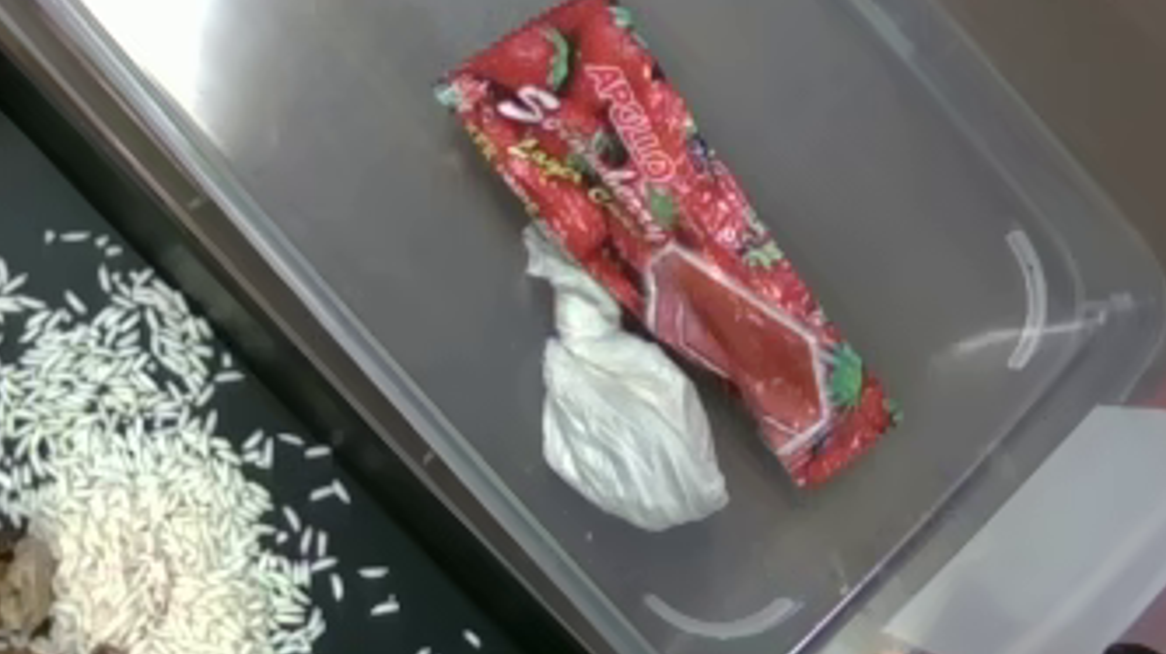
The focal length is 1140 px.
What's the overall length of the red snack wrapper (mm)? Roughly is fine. 135
